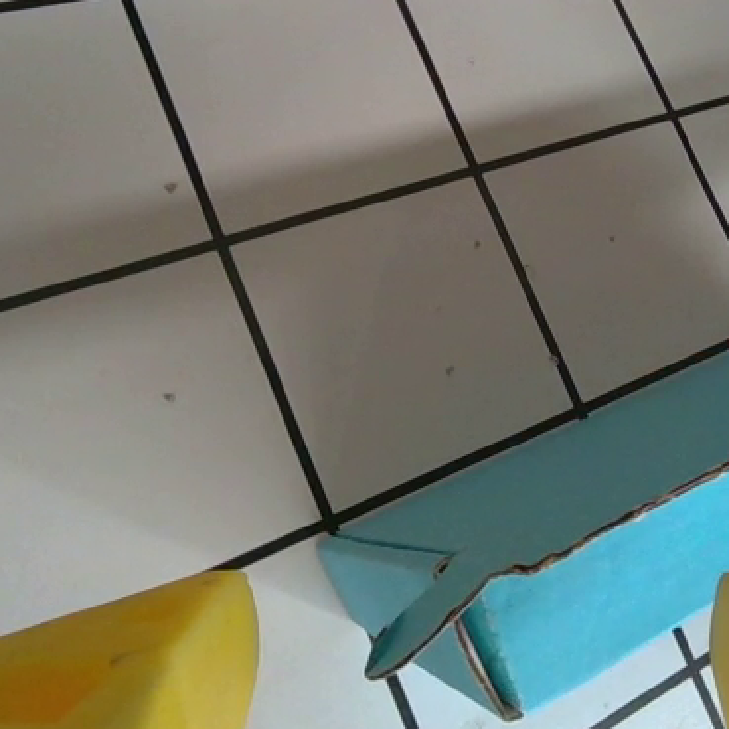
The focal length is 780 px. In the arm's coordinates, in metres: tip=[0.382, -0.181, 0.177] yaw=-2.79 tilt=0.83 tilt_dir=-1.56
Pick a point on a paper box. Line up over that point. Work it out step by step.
Paper box: at (471, 558)
Going straight down, the gripper lands at: (399, 598)
Gap right in the picture ≈ 0.012 m
Gap up in the picture ≈ 0.007 m
Picture right, in the arm's axes = (cos(yaw), sin(yaw)) = (cos(-2.79), sin(-2.79)) = (-0.939, -0.344)
Picture up, in the arm's axes = (-sin(yaw), cos(yaw)) = (0.344, -0.939)
Move = gap right × picture right + gap up × picture up = 0.012 × (-0.939, -0.344) + 0.007 × (0.344, -0.939) = (-0.009, -0.011) m
Target = tip + move = (0.382, -0.181) + (-0.009, -0.011) = (0.373, -0.192) m
Distance to move = √((-0.009)² + (-0.011)²) = 0.014 m
Lined up before moving (within 0.02 m)? 0.014 < 0.02, so yes
